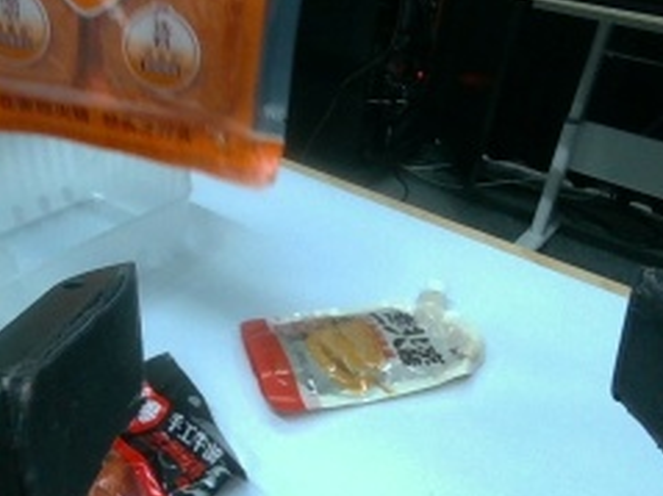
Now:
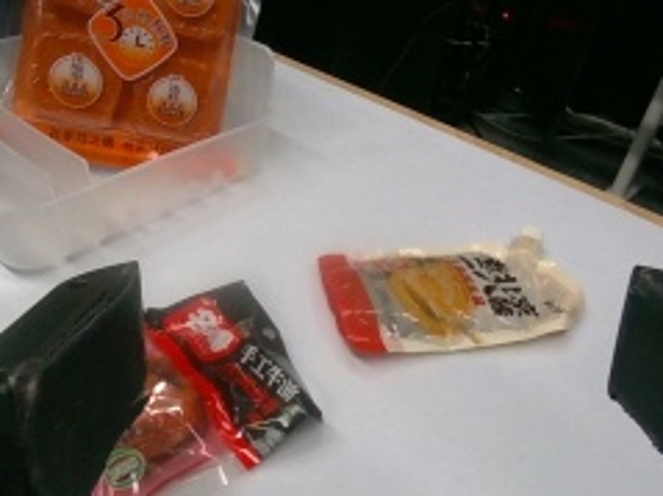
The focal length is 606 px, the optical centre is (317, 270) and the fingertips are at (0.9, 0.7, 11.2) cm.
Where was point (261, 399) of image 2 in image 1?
[189, 464]
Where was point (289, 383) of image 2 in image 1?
[214, 447]
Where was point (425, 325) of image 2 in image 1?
[341, 380]
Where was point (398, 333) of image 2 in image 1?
[315, 390]
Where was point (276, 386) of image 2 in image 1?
[201, 451]
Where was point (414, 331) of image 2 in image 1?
[331, 386]
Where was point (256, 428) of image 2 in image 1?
[184, 492]
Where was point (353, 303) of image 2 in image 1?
[273, 365]
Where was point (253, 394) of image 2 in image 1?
[181, 460]
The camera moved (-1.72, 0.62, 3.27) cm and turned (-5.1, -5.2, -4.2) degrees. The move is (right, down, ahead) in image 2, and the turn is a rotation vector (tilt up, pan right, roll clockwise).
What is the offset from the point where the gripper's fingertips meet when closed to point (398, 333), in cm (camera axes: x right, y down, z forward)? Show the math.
In image 1: (315, 390)
Lens distortion: small
Without the rotation = (315, 390) rotated by (5.1, 5.2, 4.2) degrees = (363, 337)
Disparity in x = 363 - 398 = -35 px
Pixels from centre = 363 - 317 = 46 px
Depth = (focal length * move right - pixels from centre * move ahead) / disparity = (606 * (-1.72) - 46 * 3.27) / (-35) = (-1042.32 - 150.42) / (-35) = -1192.74 / (-35) = 34.1 cm
Right of the camera = (x - centre x) * depth / focal length = (398 - 317) * 34.1 / 606 = 4.6 cm
Down from the camera = (y - centre y) * depth / focal length = (333 - 270) * 34.1 / 606 = 3.5 cm
Offset = (right, down, depth) - fingertips = (4.6, 3.5, 34.1) - (0.9, 0.7, 11.2) = (3.7, 2.8, 22.9) cm
Between the fingers? no
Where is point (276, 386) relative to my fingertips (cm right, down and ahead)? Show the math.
In image 1: (201, 451)
Lens distortion: small
Without the rotation = (201, 451) rotated by (5.1, 5.2, 4.2) degrees = (249, 385)
Disparity in x = 249 - 276 = -27 px
Pixels from centre = 249 - 317 = -68 px
Depth = (focal length * move right - pixels from centre * move ahead) / disparity = (606 * (-1.72) - (-68) * 3.27) / (-27) = (-1042.32 - (-222.36)) / (-27) = -819.96 / (-27) = 30.4 cm
Right of the camera = (x - centre x) * depth / focal length = (276 - 317) * 30.4 / 606 = -2.1 cm
Down from the camera = (y - centre y) * depth / focal length = (386 - 270) * 30.4 / 606 = 5.8 cm
Offset = (right, down, depth) - fingertips = (-2.1, 5.8, 30.4) - (0.9, 0.7, 11.2) = (-3.0, 5.1, 19.2) cm
Between the fingers? no
